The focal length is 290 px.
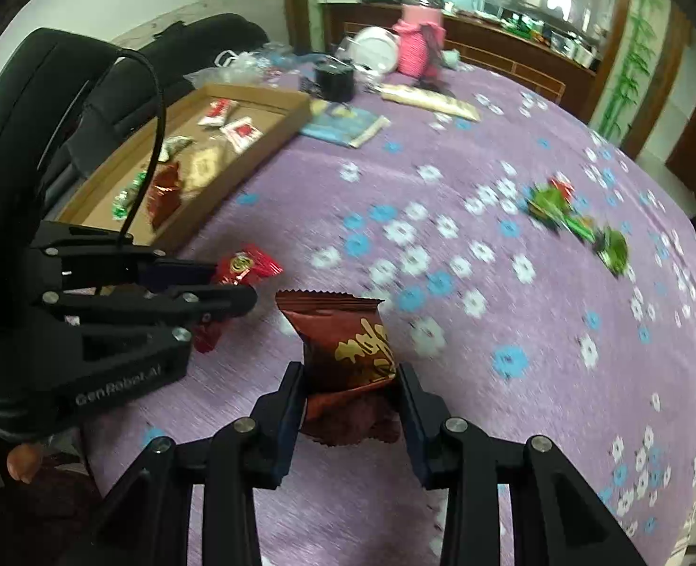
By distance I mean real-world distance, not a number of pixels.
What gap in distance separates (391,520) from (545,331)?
17.3 centimetres

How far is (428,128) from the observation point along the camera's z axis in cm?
31.2

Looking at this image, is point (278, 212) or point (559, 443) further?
point (278, 212)

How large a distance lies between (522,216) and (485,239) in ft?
0.20

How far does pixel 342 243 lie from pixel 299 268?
39 mm

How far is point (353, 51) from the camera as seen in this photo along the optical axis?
14.48 inches

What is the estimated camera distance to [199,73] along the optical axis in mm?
703

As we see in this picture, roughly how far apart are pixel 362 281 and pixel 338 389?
0.369 feet

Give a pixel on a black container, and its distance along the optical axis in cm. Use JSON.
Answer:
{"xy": [335, 81], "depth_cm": 31.8}

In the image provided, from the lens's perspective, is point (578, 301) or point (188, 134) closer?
point (578, 301)

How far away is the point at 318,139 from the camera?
0.985 feet

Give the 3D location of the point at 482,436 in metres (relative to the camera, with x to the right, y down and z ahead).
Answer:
(0.037, 0.042, 0.066)

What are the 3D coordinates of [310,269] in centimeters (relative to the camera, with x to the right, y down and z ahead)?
(-2.7, -1.0, 21.3)

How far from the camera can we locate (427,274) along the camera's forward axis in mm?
209

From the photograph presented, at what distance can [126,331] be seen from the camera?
0.07 m

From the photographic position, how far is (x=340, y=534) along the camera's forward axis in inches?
4.79

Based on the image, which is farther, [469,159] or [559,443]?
[469,159]

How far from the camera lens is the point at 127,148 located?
0.884ft
